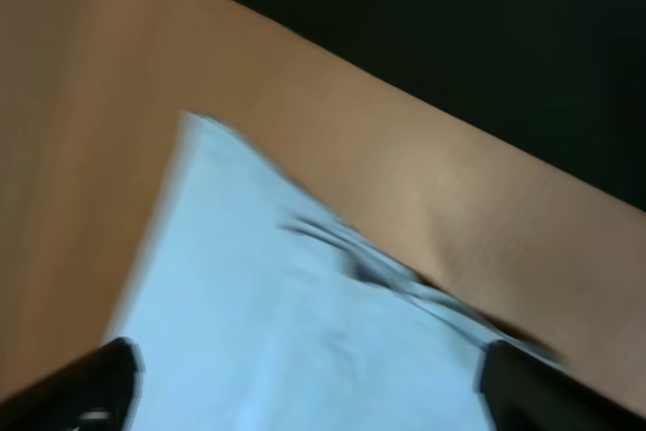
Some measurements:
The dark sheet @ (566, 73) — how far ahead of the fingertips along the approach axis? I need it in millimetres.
153 millimetres from the fingertips.
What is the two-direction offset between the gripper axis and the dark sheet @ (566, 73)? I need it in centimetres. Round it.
Move the gripper 14 centimetres to the right and 5 centimetres up.
